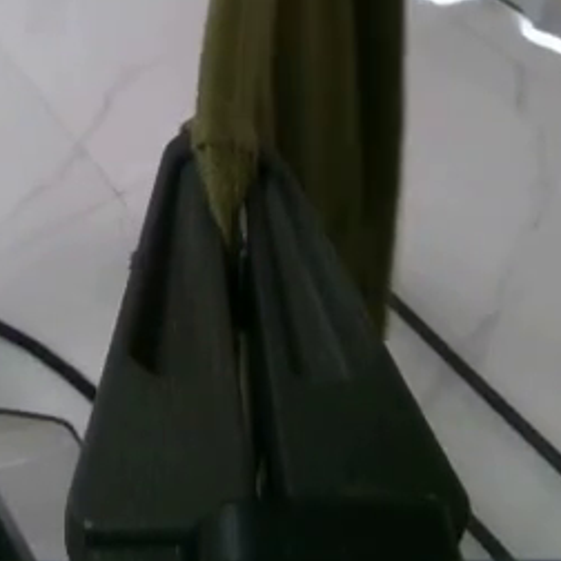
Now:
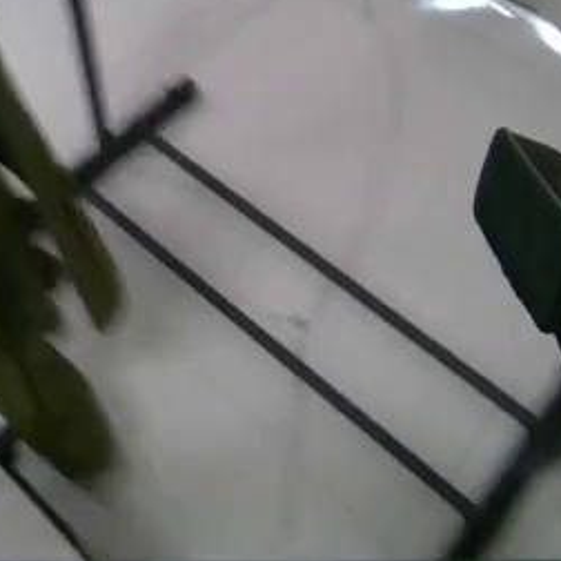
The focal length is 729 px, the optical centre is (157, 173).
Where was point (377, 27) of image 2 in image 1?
[528, 118]
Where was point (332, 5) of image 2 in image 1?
[483, 90]
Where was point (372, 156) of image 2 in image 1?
[509, 248]
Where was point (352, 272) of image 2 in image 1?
[474, 363]
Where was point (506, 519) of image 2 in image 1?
out of view
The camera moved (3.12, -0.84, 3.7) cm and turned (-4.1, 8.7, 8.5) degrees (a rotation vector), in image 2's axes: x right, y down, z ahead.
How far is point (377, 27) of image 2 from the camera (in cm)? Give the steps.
In image 1: (528, 118)
Lens distortion: small
With the camera's turn undone = (528, 118) rotated by (4.1, -8.7, -8.5) degrees = (386, 26)
Disparity in x = 386 - 377 = 9 px, too small to triangulate
Estimated depth: about 132.0 cm
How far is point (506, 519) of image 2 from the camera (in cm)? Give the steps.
In image 1: out of view, so can't triangulate
Estimated depth: about 82.5 cm
